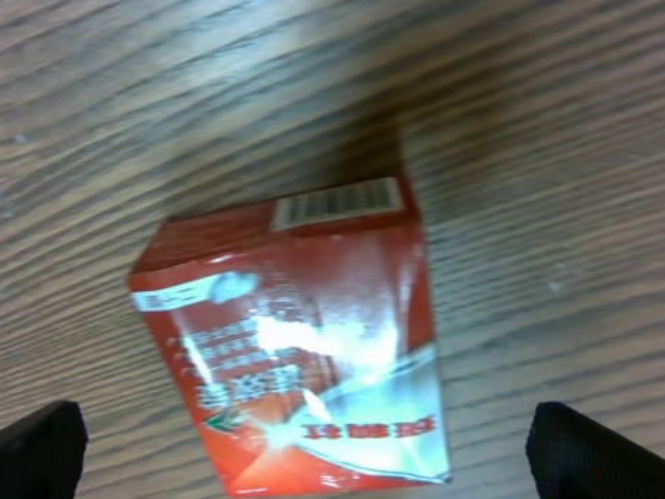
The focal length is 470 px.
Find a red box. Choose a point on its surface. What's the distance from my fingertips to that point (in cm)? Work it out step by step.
Where the fingertips would meet: at (299, 429), depth ~ 9.5 cm
Red box: at (292, 346), depth ~ 11.8 cm
Ahead = object depth - fingertip depth = 11.8 - 9.5 = 2.3 cm
Right of the fingertips ~ -0.2 cm
Down from the fingertips ~ -1.2 cm
Straight-line distance = sqrt(ahead**2 + right**2 + down**2) = sqrt(2.3**2 + (-0.2)**2 + (-1.2)**2) = 2.6 cm
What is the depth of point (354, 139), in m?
0.124
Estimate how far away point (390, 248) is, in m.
0.104
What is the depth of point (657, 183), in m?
0.124
